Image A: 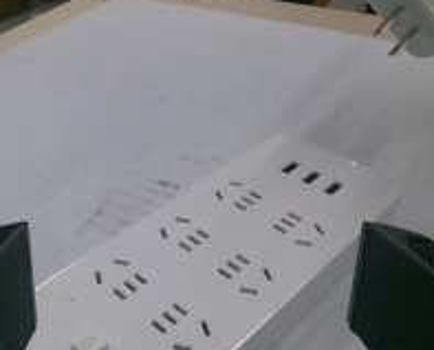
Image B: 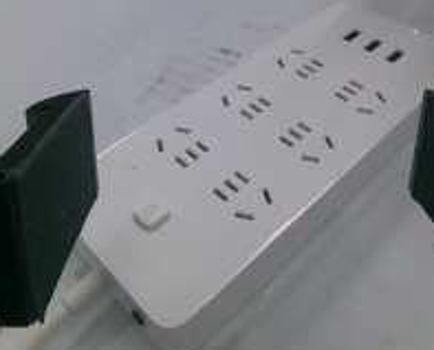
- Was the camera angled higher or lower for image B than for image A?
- Lower.
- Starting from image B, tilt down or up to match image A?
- Up.
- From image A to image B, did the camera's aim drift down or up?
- Down.
